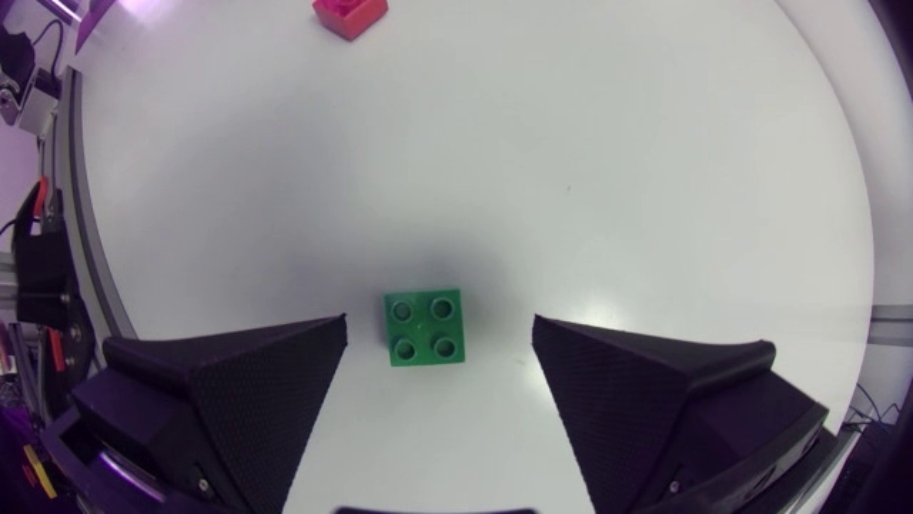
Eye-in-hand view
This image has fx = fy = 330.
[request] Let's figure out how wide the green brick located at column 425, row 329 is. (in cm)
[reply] 3.2 centimeters.
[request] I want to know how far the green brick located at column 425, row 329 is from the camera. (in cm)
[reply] 13.1 centimeters.
